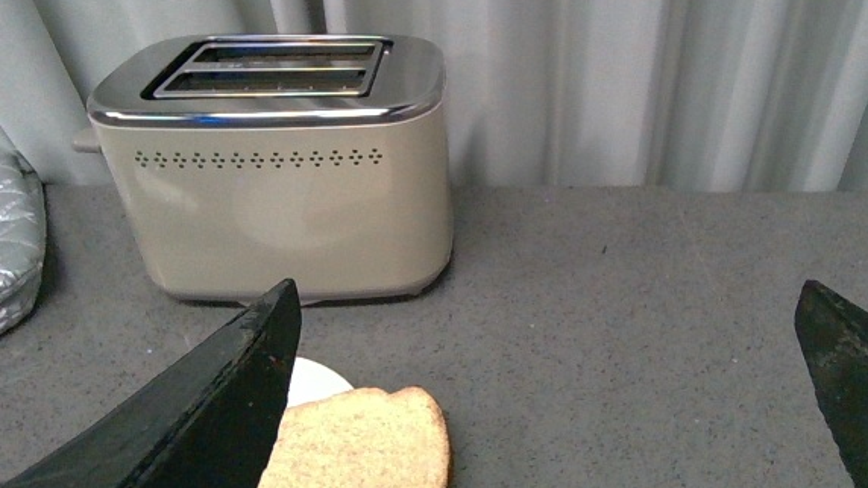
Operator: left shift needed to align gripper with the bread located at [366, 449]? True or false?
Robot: true
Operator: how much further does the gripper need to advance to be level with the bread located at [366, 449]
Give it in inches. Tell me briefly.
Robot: 5.7 inches along the approach axis.
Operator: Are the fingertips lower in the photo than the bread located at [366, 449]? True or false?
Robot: False.
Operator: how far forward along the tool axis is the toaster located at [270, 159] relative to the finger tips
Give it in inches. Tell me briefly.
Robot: Around 11.1 inches forward.
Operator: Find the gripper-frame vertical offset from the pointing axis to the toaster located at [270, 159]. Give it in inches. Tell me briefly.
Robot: It's 5.4 inches down in the gripper's frame.
